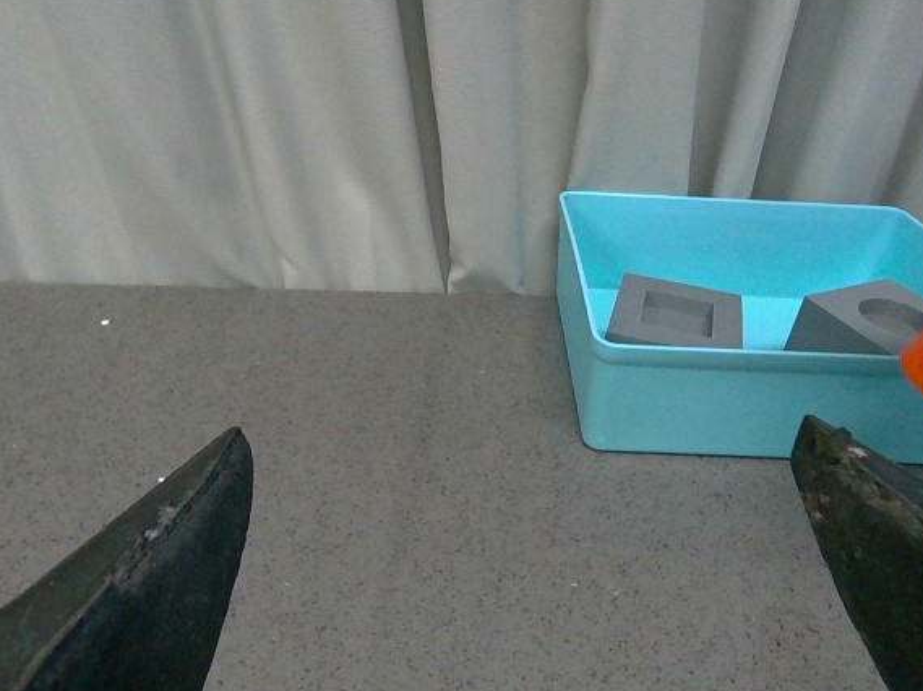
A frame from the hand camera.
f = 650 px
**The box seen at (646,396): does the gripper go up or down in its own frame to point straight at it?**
Shift down.

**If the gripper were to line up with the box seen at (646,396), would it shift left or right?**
Right, that's it.

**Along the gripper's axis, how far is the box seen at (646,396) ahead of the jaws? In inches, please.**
About 10.5 in, forward only.

